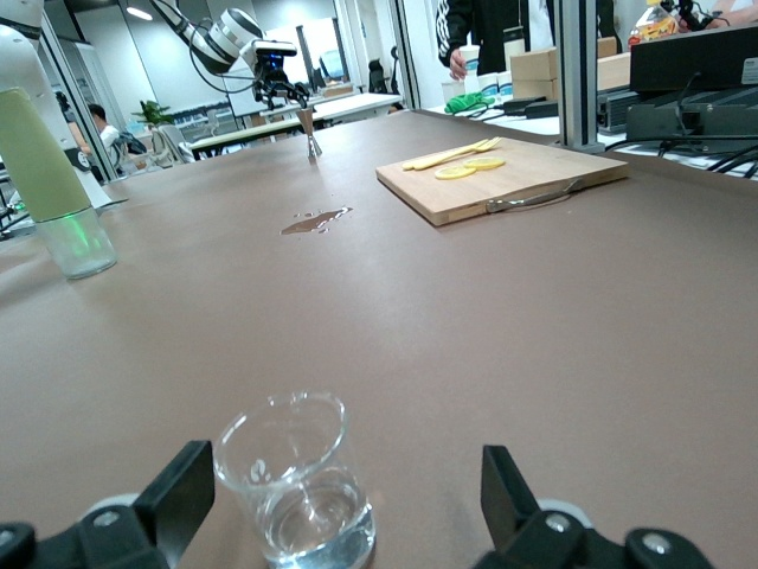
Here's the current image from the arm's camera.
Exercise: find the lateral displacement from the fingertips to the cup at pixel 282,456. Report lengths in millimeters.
Left by 38 mm

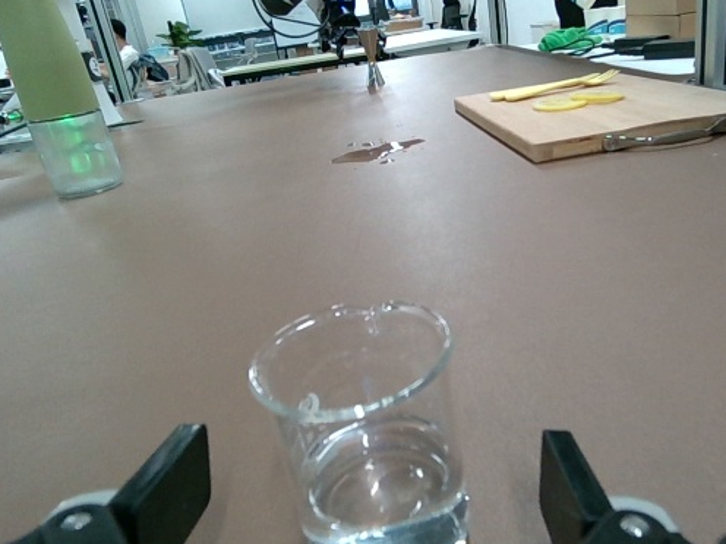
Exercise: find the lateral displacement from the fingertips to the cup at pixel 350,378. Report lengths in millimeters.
Left by 15 mm

